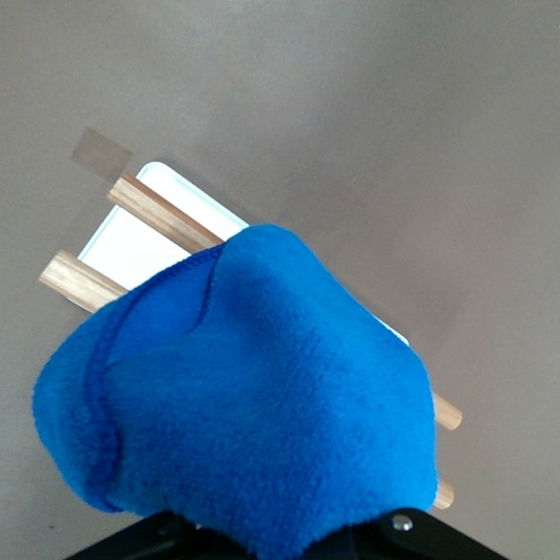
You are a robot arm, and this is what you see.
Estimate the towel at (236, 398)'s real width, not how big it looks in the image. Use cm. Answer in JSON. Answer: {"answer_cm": 10.0}
